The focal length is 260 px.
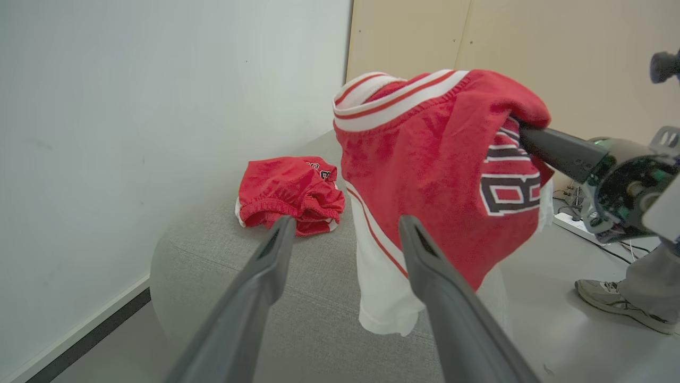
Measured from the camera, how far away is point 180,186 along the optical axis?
66.1 cm

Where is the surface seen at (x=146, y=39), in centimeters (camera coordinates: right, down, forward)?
(-38.5, -32.5, 49.3)

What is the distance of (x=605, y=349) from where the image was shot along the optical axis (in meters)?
0.62

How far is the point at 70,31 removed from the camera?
0.38 m

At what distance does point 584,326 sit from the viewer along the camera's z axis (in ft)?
2.27

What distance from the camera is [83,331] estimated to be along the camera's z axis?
49.6cm

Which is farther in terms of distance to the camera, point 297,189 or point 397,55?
point 397,55

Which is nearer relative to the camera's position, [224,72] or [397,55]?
[224,72]

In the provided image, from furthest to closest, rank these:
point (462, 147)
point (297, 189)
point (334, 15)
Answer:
point (334, 15)
point (297, 189)
point (462, 147)

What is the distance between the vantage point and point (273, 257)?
3.34 inches

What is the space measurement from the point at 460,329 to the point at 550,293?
3.288 ft

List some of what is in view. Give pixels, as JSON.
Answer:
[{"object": "white power strip", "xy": [574, 225]}]

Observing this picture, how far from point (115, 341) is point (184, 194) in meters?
0.37

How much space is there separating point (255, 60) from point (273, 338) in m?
0.78

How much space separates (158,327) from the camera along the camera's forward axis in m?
0.59

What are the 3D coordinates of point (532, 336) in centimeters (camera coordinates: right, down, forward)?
(49.8, 35.0, 65.2)

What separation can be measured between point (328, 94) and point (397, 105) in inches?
49.40

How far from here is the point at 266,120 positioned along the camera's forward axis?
0.91 metres
